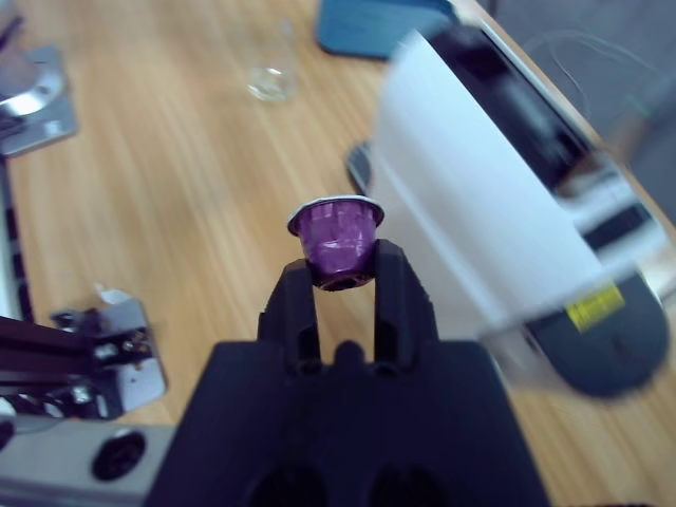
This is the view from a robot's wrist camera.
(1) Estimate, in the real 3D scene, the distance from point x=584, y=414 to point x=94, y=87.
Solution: 76.9 cm.
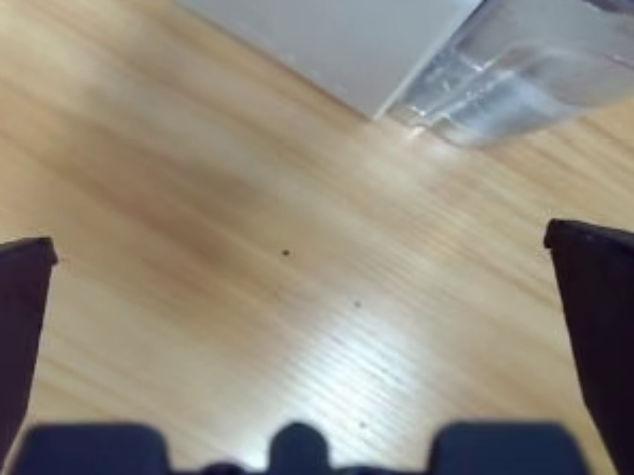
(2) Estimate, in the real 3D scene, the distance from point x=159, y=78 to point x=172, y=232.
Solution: 7.0 cm.
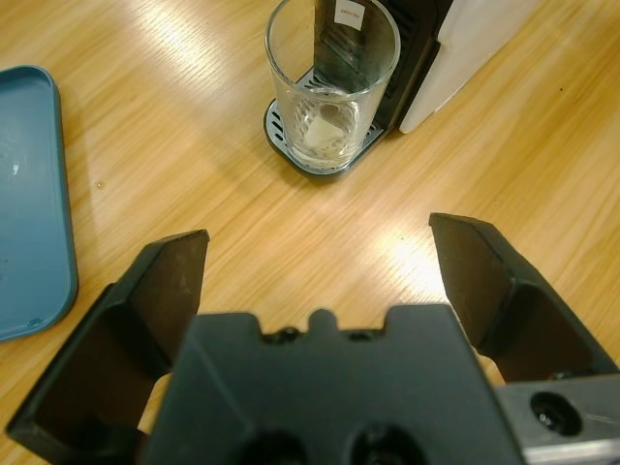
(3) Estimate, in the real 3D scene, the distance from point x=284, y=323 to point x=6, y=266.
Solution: 22.9 cm.
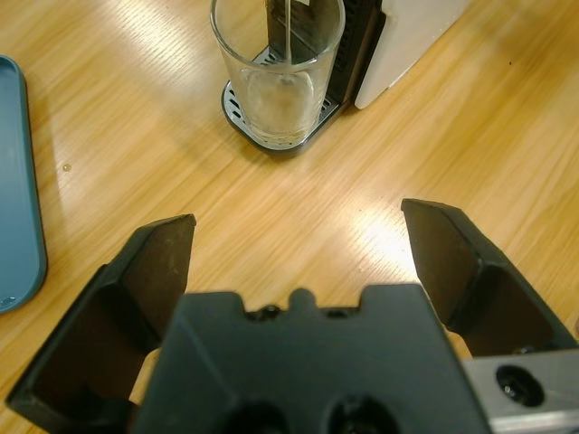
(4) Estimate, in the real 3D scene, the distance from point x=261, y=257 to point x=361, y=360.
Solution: 18.8 cm.
